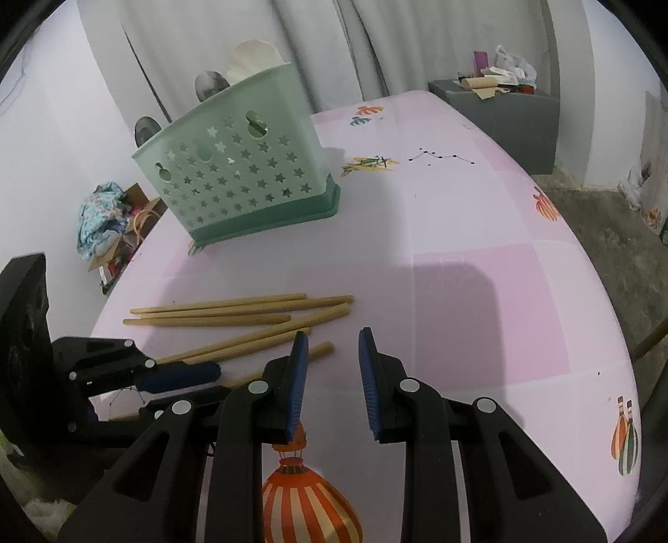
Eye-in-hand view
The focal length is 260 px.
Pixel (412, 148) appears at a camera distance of 27.8 cm.
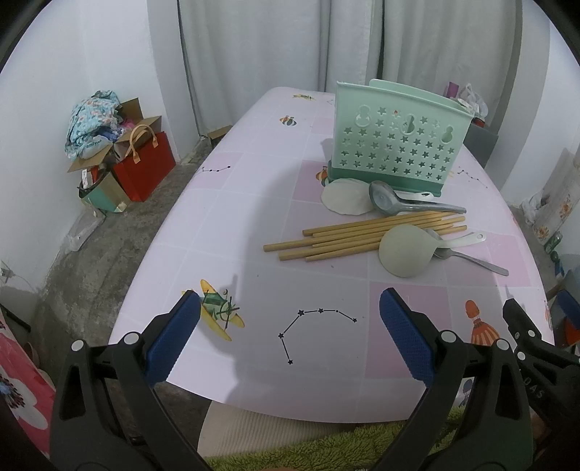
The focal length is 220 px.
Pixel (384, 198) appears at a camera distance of 25.1 cm.
